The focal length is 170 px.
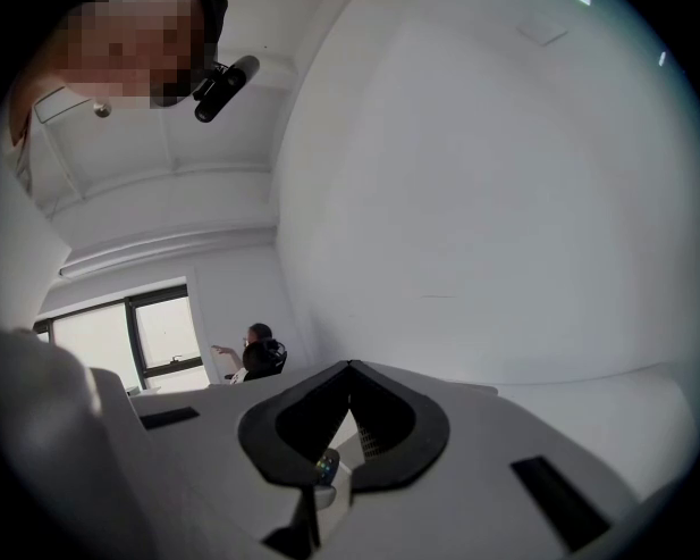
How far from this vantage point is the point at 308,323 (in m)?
1.413

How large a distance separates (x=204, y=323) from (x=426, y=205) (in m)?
2.022

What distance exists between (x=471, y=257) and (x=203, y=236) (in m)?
1.960

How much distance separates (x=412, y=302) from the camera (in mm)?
504

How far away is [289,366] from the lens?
166.6cm

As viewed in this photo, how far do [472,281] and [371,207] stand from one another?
395 mm

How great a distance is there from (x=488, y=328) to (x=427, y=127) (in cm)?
52.2

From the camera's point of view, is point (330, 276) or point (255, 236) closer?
point (330, 276)

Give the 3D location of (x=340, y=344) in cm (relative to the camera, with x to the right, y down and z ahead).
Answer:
(-5.3, 37.9, 96.7)

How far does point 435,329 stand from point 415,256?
0.218 m

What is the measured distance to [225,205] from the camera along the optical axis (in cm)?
166.7

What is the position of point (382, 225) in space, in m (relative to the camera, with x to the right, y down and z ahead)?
(0.108, -0.179, 0.544)

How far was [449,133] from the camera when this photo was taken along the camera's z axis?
0.976 ft

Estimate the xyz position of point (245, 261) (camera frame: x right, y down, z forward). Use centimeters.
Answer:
(-115.6, -20.0, 172.1)

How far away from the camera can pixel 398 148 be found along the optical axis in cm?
42.0

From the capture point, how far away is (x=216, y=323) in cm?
144.0

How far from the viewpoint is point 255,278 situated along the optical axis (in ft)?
5.671

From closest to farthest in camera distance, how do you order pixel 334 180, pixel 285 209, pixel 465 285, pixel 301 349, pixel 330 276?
pixel 465 285 → pixel 334 180 → pixel 330 276 → pixel 285 209 → pixel 301 349

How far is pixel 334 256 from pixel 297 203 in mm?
581

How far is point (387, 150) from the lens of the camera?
0.454 metres

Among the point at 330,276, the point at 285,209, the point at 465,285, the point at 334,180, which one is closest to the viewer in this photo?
the point at 465,285

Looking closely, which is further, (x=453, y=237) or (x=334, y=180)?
(x=334, y=180)

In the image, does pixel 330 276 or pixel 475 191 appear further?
pixel 330 276
